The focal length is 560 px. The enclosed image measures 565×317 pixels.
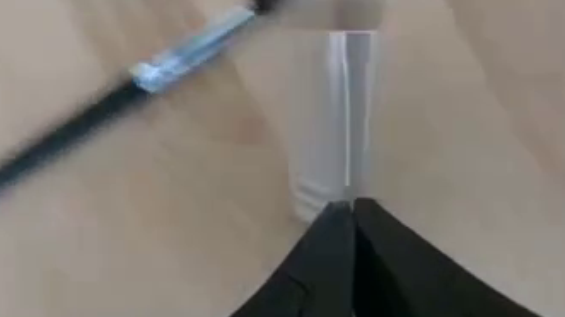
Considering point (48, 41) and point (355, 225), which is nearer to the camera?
point (355, 225)

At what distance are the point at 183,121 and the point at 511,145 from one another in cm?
7.5

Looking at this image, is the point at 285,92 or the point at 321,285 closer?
the point at 321,285

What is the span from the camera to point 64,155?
13.7 centimetres

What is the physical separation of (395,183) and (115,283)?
76mm

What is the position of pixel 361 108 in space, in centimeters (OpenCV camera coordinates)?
(1.8, -1.2, 12.5)

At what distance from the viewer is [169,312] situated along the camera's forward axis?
0.473 feet

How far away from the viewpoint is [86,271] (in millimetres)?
144

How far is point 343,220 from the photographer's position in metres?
0.094

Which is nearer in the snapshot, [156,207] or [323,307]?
[323,307]

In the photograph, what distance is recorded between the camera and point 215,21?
0.407 feet

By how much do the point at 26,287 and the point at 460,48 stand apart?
0.124 m

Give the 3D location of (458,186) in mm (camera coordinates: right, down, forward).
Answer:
(40, 6, 127)

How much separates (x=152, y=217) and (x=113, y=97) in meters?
0.031

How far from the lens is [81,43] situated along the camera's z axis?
0.129 meters

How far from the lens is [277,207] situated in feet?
0.438

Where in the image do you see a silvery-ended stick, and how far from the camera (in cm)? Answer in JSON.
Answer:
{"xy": [197, 48], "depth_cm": 12.6}

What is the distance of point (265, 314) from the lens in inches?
2.47
